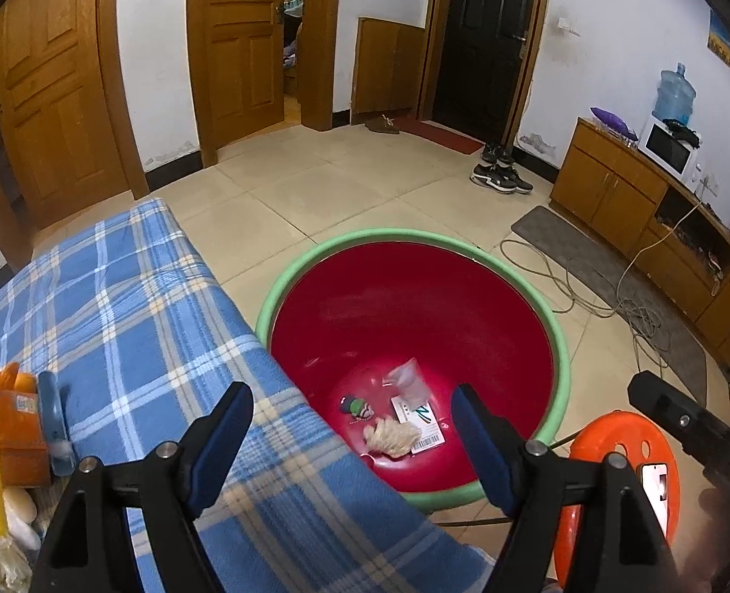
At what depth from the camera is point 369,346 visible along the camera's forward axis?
1.307 feet

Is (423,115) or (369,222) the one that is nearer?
(369,222)

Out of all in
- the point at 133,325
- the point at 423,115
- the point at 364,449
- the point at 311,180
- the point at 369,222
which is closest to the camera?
the point at 133,325

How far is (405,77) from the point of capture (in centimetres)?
206.6

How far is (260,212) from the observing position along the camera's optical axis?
123.5cm

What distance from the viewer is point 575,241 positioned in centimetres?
131.2

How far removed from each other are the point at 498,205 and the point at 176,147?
1.75 metres

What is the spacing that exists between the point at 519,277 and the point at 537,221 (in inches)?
55.42

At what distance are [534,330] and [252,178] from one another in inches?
60.85

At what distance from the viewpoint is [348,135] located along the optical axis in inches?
76.22

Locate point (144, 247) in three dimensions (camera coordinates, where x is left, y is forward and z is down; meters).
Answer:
(0.205, 0.232, -0.047)

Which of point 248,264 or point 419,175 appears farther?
point 419,175

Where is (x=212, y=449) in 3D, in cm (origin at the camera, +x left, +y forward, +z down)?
(4.3, 7.1, 4.3)

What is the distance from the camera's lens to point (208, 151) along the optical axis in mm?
1478

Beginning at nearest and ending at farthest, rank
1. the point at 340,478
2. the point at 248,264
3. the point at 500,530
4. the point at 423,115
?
1. the point at 340,478
2. the point at 500,530
3. the point at 248,264
4. the point at 423,115

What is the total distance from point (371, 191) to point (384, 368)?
1143mm

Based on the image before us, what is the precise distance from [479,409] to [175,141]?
1819 millimetres

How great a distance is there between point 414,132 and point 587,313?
1801 millimetres

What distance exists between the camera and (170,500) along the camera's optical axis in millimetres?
48

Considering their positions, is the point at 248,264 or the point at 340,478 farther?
the point at 248,264

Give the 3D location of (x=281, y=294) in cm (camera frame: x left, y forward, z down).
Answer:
(6.6, 23.8, -0.2)

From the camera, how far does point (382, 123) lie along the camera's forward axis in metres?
2.04

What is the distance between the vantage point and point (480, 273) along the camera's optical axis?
0.28 metres
